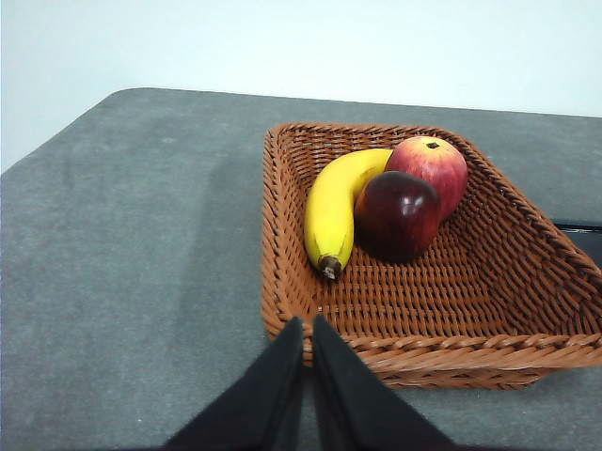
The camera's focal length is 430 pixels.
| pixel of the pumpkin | Not in this picture. |
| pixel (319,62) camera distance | 0.680 m. |
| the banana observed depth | 0.308 m. |
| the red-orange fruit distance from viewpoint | 0.337 m. |
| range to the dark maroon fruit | 0.300 m. |
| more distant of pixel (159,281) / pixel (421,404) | Pixel (159,281). |
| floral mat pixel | Not in view. |
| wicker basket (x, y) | (282,244) |
